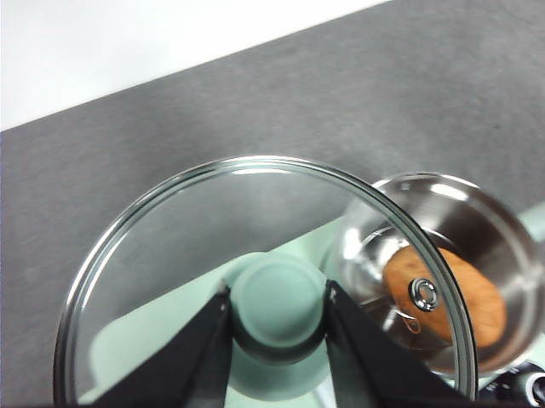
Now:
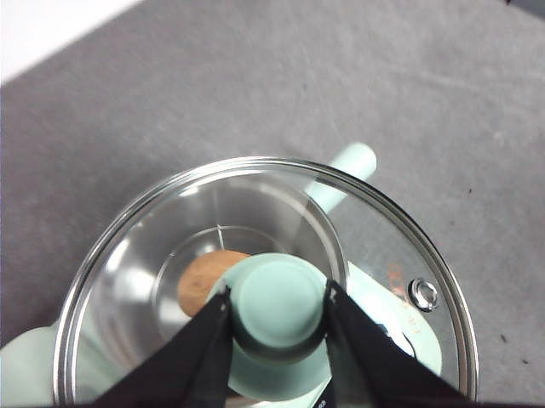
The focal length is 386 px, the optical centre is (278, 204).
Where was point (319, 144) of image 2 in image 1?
[498, 185]
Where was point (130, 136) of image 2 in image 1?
[331, 126]
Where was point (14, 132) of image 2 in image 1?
[243, 95]
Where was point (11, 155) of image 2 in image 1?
[237, 113]
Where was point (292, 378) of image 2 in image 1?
moved
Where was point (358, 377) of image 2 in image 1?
on the gripper
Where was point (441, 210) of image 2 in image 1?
out of view
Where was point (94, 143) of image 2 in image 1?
[302, 123]
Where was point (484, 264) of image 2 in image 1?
out of view
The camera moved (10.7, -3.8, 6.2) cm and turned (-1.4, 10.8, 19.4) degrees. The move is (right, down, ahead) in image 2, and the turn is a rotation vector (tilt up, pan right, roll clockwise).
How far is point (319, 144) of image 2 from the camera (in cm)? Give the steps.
In image 1: (498, 185)
Lens distortion: small
Without the rotation = (498, 185) rotated by (1.4, -10.8, -19.4) degrees = (393, 123)
Disparity in x = 393 - 319 = 74 px
Pixels from centre = 393 - 278 = 115 px
Depth = (focal length · move right - pixels from centre · move ahead) / disparity = (386 · 10.7 - 115 · 6.2) / 74 = (4130.2 - 713) / 74 = 3417.2 / 74 = 46.2 cm
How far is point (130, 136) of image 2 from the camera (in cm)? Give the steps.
In image 1: (331, 126)
Lens distortion: small
Without the rotation = (331, 126) rotated by (1.4, -10.8, -19.4) degrees = (229, 115)
Disparity in x = 229 - 130 = 99 px
Pixels from centre = 229 - 278 = -49 px
Depth = (focal length · move right - pixels from centre · move ahead) / disparity = (386 · 10.7 - (-49) · 6.2) / 99 = (4130.2 - (-303.8)) / 99 = 4434 / 99 = 44.8 cm
